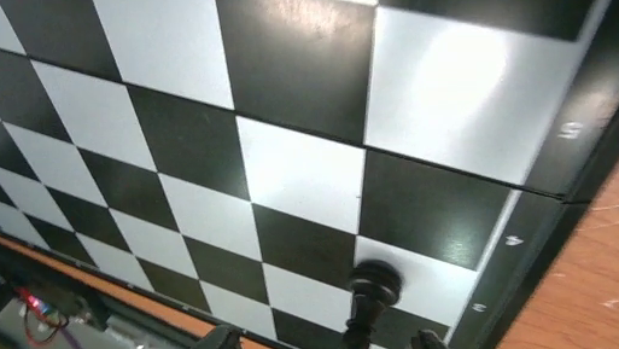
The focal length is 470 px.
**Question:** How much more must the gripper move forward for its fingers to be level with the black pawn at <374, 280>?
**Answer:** Approximately 33 mm.

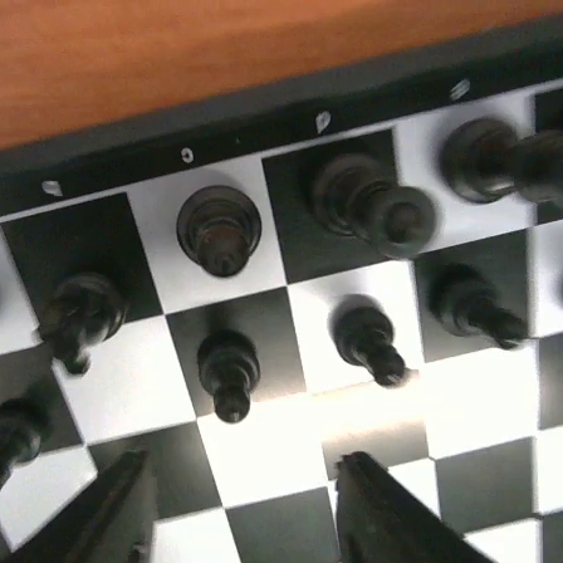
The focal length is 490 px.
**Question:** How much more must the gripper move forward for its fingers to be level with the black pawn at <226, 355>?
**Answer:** Approximately 35 mm.

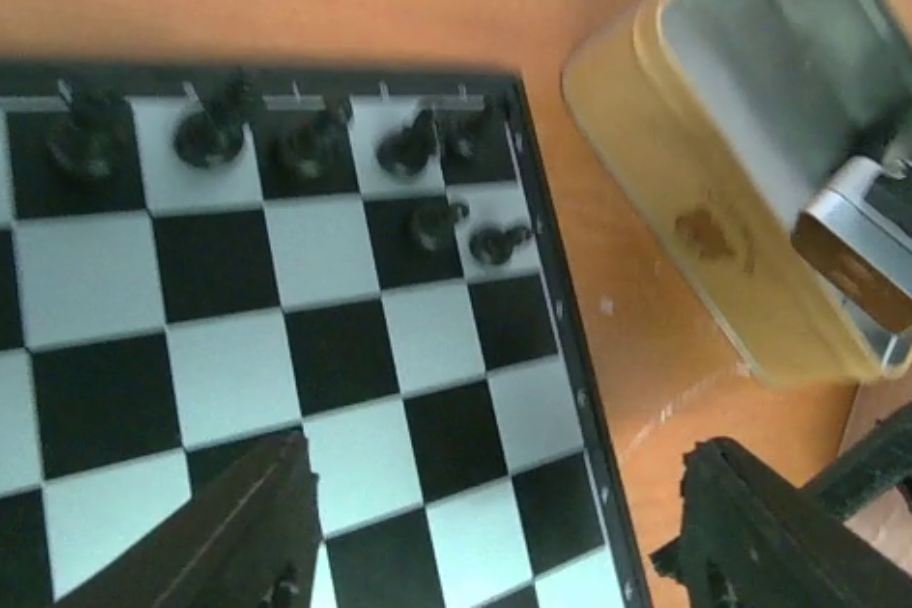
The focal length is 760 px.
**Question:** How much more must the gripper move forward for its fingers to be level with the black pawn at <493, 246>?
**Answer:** Approximately 153 mm.

